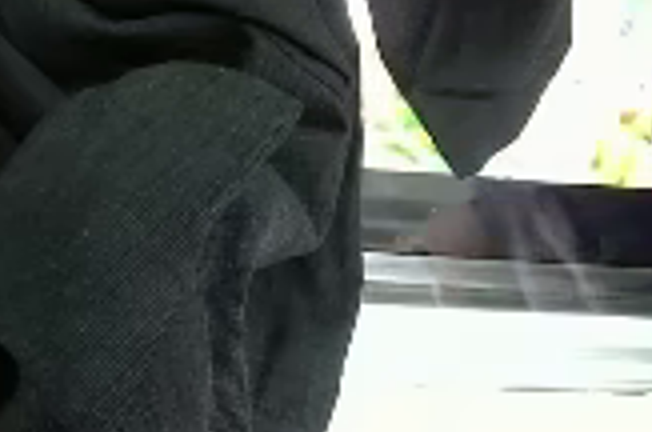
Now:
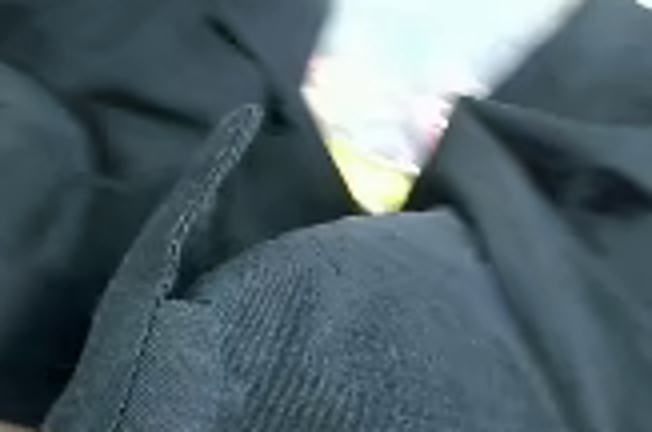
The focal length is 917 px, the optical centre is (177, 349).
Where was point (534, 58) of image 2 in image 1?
out of view
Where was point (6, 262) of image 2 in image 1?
out of view
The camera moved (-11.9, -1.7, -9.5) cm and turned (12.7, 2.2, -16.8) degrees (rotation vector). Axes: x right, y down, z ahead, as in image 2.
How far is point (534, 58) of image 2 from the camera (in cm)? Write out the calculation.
In image 1: out of view, so can't triangulate
Depth by eye ≈ 40.9 cm
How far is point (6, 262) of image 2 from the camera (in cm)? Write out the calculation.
In image 1: out of view, so can't triangulate
Depth by eye ≈ 36.8 cm
